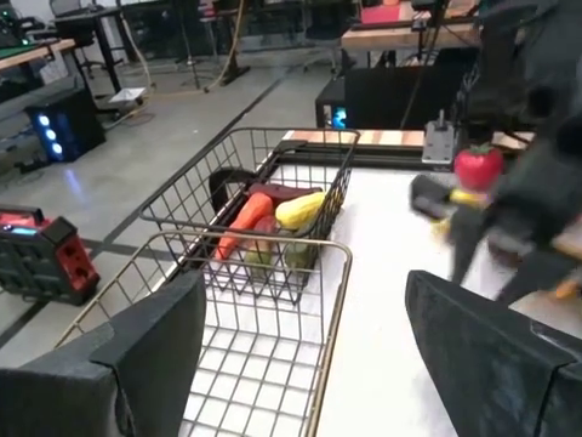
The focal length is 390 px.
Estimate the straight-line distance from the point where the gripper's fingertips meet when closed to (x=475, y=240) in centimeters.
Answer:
26.0

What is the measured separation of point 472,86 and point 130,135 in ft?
12.068

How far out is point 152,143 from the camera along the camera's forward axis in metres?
3.485

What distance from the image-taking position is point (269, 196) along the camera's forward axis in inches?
24.76

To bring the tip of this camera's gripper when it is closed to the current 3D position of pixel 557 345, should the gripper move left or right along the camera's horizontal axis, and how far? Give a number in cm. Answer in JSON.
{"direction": "right", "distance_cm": 4.0}

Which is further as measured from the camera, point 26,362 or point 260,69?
point 260,69

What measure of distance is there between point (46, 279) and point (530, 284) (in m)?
1.975

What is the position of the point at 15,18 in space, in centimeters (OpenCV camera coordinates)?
(-245.8, -177.7, 334.0)

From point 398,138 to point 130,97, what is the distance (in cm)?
423.4

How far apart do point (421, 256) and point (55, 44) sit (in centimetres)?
387.5

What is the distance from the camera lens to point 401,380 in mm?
389

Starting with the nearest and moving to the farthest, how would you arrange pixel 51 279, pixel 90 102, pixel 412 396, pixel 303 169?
pixel 412 396, pixel 303 169, pixel 51 279, pixel 90 102

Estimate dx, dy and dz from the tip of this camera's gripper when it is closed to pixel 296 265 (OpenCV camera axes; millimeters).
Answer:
(2, 42, 410)

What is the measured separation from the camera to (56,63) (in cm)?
350.2

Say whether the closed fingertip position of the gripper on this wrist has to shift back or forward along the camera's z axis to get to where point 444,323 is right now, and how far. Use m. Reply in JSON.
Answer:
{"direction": "back", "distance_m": 0.021}

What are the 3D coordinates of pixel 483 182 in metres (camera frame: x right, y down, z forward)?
(0.307, -0.057, 0.645)

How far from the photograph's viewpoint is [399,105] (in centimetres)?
190.0

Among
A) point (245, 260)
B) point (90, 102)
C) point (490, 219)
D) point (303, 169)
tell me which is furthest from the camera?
point (90, 102)

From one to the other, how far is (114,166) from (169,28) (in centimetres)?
297.3

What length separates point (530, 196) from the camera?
0.988 feet

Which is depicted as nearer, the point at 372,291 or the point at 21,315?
the point at 372,291

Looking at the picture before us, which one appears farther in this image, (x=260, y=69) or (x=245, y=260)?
(x=260, y=69)

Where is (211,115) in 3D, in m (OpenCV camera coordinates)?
(-0.808, -1.034, 3.934)

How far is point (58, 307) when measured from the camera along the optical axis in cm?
180.6

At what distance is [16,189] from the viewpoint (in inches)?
119.20

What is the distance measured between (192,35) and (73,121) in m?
2.563

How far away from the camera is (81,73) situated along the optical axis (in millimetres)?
3515
